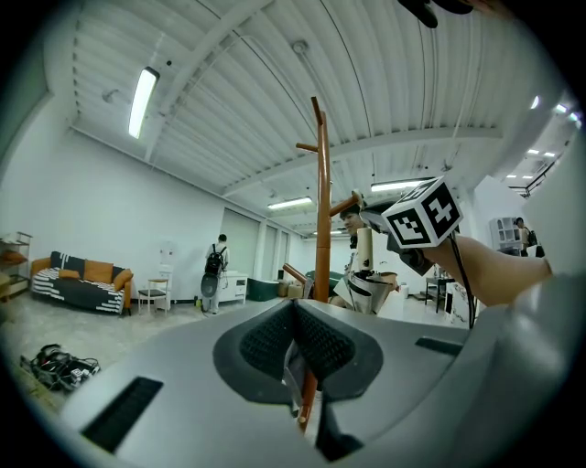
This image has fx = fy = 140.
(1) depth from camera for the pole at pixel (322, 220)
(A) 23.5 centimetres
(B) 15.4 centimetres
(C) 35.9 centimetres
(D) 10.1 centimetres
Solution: C
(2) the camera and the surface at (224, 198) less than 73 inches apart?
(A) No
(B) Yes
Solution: A
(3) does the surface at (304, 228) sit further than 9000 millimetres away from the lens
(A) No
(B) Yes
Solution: A
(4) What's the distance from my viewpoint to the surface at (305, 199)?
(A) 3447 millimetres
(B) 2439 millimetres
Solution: A
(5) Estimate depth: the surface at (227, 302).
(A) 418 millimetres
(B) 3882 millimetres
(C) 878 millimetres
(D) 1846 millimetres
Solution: B
